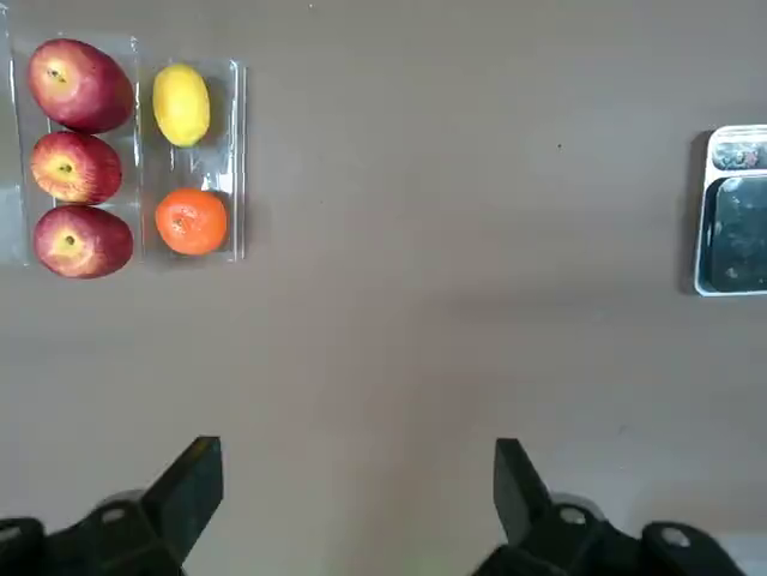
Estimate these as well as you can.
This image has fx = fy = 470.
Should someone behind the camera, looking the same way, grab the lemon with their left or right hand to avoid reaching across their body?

Left

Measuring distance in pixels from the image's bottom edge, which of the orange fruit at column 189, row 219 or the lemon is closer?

The orange fruit

